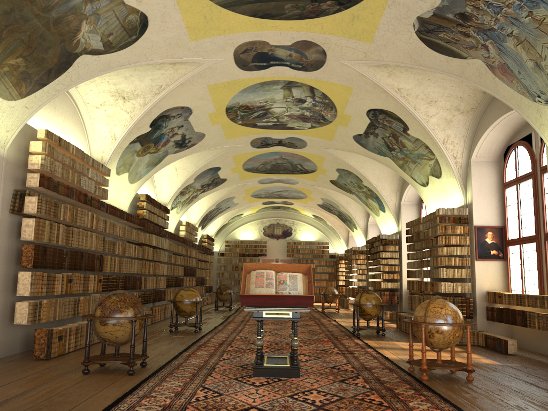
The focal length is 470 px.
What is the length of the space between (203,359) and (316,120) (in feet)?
33.2

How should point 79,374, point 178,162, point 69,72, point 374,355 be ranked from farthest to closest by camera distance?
point 178,162 > point 374,355 > point 69,72 > point 79,374

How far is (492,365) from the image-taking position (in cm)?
979

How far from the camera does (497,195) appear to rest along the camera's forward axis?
13752 mm

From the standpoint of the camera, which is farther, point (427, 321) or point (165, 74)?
point (165, 74)

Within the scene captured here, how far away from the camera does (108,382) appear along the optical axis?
25.0ft

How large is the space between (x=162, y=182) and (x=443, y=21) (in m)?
15.0

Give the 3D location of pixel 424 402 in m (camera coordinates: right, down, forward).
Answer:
(2.08, 2.60, 6.56)

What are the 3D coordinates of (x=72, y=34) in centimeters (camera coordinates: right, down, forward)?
(-386, -346, 909)

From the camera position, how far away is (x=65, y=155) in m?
11.1

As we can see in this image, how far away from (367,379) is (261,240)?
31.4 meters

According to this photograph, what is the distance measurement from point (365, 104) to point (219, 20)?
5653mm

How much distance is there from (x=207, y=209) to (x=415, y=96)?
18.5 m

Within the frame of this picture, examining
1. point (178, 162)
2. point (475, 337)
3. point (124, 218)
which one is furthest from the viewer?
point (178, 162)

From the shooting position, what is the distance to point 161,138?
1589 cm

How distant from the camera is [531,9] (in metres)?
7.84

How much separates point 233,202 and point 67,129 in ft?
64.4

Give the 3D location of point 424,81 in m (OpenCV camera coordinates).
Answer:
(3.94, -3.50, 12.40)

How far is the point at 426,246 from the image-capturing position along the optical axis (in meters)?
14.9

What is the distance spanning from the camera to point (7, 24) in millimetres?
7876

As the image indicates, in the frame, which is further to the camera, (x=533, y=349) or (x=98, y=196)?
(x=98, y=196)

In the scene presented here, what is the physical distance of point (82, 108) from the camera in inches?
523
